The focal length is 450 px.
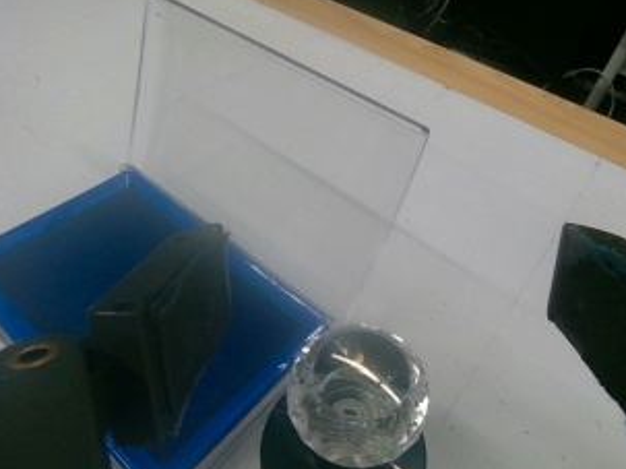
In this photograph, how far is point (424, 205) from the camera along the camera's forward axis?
0.248 meters

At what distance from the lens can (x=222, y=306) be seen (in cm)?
9.4

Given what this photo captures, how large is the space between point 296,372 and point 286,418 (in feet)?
0.142

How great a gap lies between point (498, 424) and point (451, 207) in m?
0.120

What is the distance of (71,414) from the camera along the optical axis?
0.173 feet

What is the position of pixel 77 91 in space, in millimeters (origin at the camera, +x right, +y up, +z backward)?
(-151, 92, -304)

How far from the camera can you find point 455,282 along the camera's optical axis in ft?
0.698

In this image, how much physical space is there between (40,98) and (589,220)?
0.343 meters

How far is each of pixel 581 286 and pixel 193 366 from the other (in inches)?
2.94

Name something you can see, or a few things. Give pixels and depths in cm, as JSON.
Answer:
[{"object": "crystal-knobbed stamp", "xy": [358, 395], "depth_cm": 10.2}]

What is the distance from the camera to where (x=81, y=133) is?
276mm

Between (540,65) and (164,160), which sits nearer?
(164,160)

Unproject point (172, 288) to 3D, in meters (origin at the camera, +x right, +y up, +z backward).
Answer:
(-0.022, -0.009, -0.073)

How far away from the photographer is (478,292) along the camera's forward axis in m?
0.209

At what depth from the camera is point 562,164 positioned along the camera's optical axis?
10.99 inches

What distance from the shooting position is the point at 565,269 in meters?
0.088

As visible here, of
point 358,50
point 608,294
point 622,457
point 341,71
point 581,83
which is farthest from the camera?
point 581,83

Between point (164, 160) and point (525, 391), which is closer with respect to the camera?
point (525, 391)
